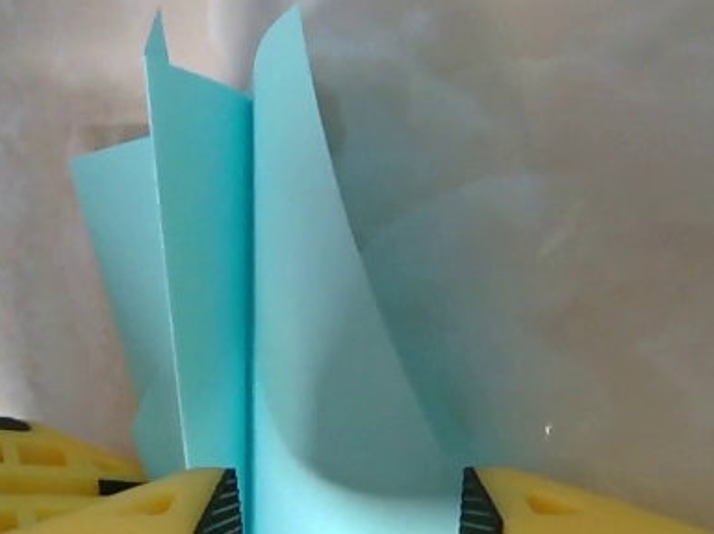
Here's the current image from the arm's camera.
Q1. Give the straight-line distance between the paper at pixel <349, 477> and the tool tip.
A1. 1.0 inches

